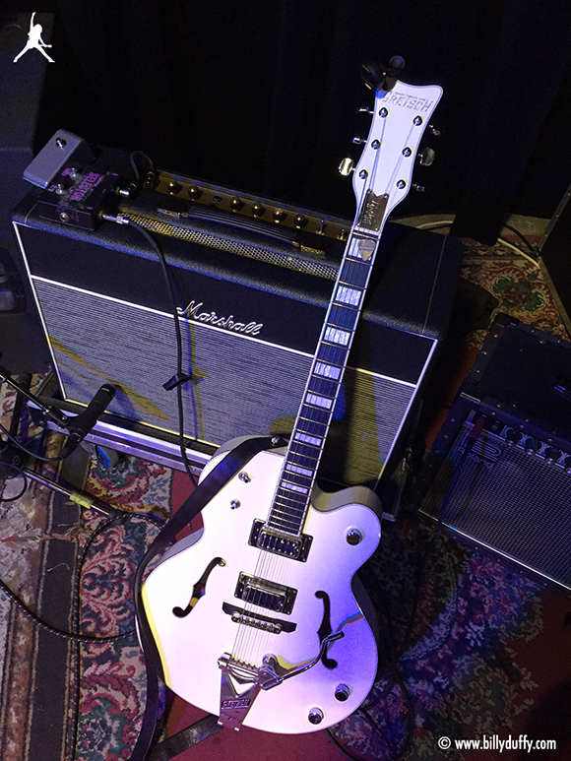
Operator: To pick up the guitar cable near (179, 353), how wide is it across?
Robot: 0.3 inches.
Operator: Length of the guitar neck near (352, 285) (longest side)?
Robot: 25.9 inches.
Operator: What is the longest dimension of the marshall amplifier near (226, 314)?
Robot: 25.5 inches.
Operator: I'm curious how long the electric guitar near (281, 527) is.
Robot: 40.5 inches.
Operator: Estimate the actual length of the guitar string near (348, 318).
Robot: 33.0 inches.
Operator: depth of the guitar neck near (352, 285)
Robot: 43.5 inches.
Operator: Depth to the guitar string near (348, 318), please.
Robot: 43.9 inches.
